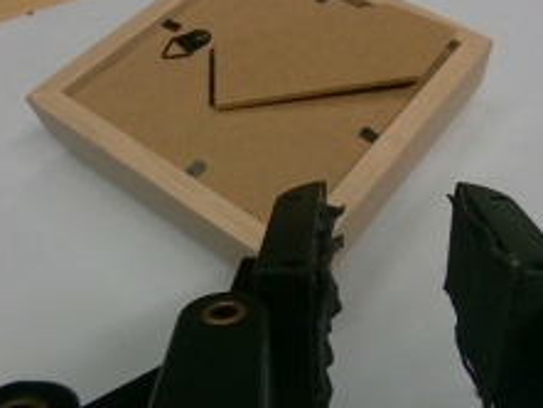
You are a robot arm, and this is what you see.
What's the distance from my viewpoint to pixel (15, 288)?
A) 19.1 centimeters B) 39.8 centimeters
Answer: A
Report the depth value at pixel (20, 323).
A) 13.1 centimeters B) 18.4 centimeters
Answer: B
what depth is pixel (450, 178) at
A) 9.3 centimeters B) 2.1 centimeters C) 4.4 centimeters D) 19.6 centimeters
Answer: D
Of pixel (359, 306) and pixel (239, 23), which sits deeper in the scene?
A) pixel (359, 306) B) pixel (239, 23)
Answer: B
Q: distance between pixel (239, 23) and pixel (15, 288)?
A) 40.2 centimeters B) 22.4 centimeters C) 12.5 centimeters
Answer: C
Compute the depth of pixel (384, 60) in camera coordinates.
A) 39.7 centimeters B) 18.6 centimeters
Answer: B
